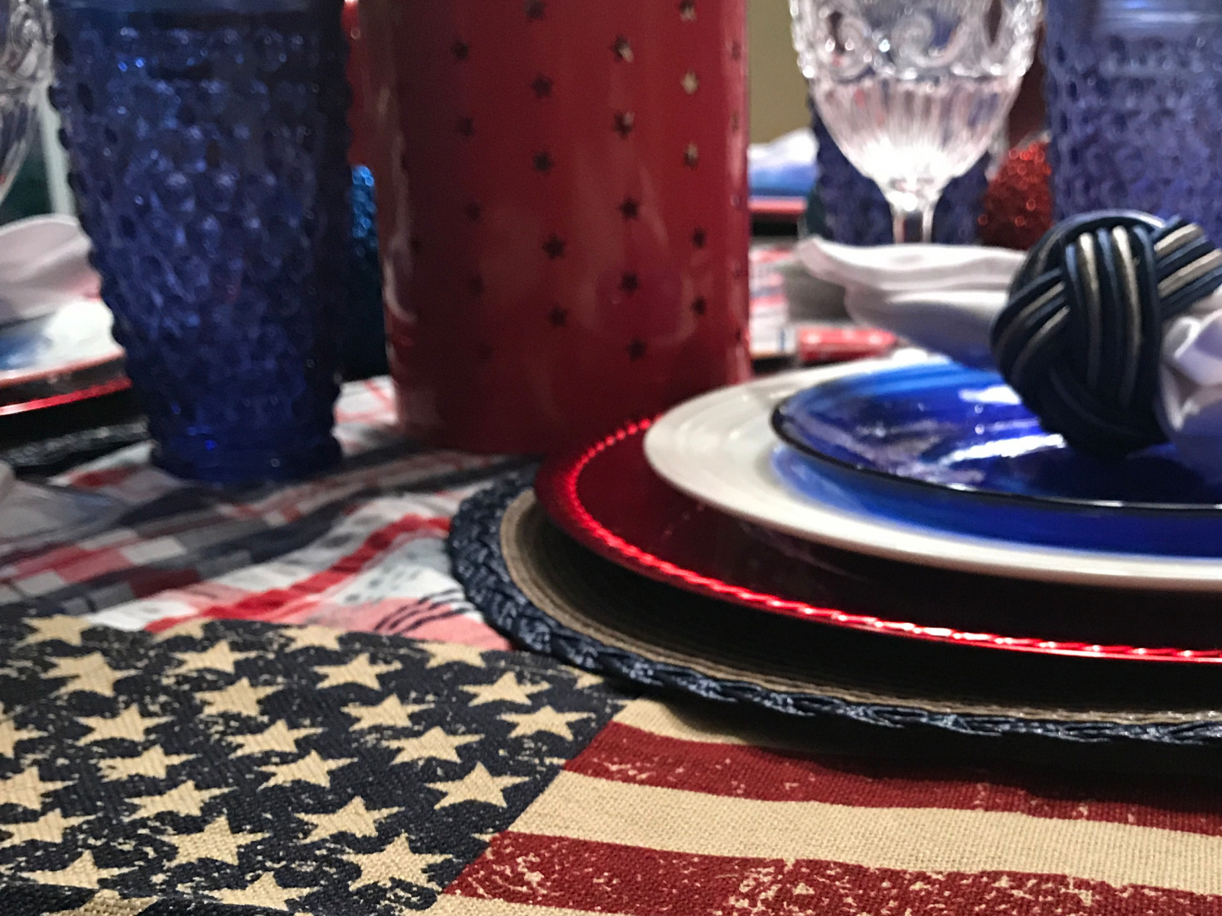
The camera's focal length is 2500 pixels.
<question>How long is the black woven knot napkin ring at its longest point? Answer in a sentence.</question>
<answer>It comes to about 5.7 centimeters.</answer>
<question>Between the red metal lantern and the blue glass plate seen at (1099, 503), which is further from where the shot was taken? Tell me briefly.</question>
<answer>The red metal lantern, by depth.</answer>
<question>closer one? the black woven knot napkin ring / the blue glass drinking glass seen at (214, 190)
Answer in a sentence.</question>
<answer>It looks like the black woven knot napkin ring is nearer.</answer>
